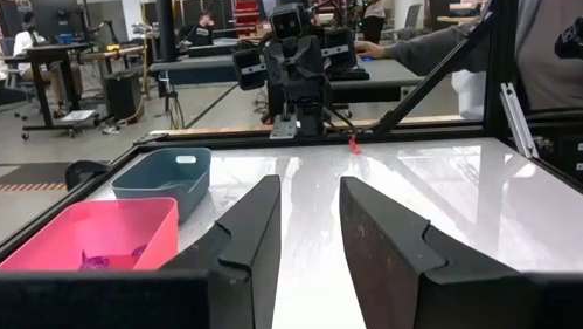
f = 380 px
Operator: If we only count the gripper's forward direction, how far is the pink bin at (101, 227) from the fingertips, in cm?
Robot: approximately 27 cm
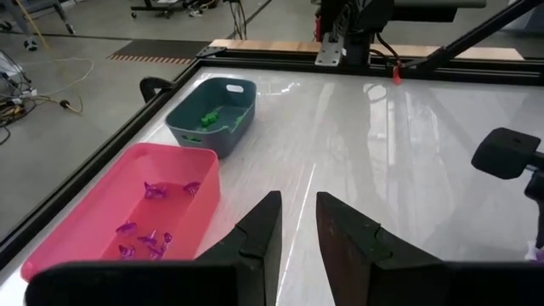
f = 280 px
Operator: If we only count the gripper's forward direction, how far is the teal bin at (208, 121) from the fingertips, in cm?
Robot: approximately 38 cm
